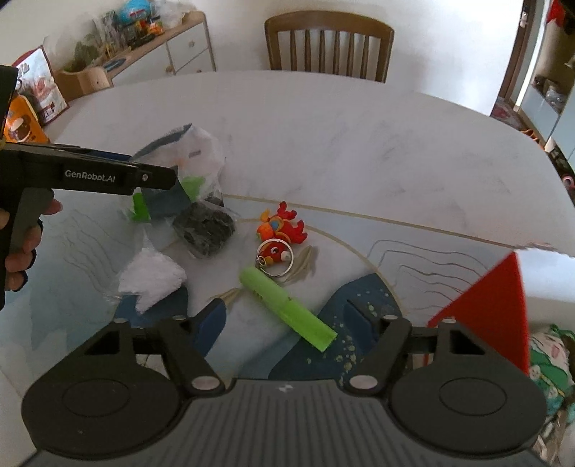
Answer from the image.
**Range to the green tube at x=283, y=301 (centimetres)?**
Around 18.1 cm

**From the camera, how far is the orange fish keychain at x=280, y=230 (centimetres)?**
Around 21.5 cm

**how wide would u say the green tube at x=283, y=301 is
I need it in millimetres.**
Around 17 mm

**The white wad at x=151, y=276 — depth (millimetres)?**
Around 182 mm

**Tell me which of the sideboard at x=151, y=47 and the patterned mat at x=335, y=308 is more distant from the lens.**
The sideboard

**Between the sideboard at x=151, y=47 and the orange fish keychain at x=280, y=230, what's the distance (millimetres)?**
Around 838 mm

